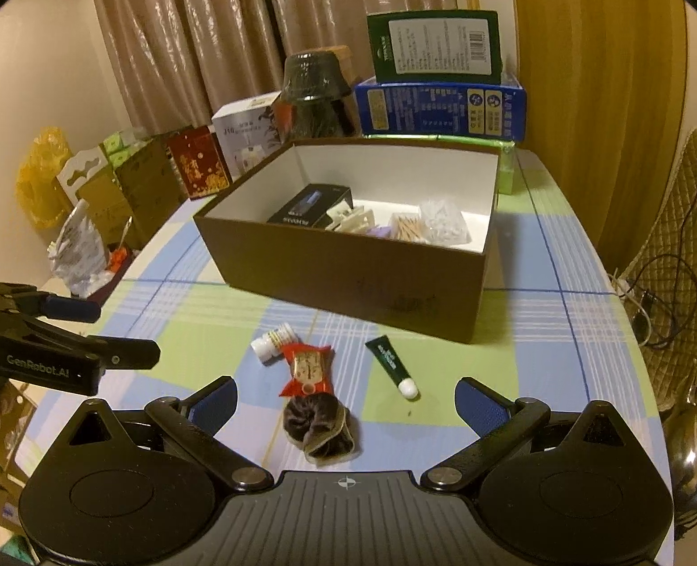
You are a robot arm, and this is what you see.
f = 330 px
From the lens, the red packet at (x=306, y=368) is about 31 cm away.
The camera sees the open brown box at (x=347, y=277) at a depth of 33 cm.
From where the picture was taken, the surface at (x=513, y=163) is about 49 cm away.
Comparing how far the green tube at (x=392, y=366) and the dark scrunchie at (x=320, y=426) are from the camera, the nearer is the dark scrunchie.
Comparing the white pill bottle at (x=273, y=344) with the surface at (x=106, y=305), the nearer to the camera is the white pill bottle at (x=273, y=344).
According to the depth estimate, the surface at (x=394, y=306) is 34 cm from the camera.
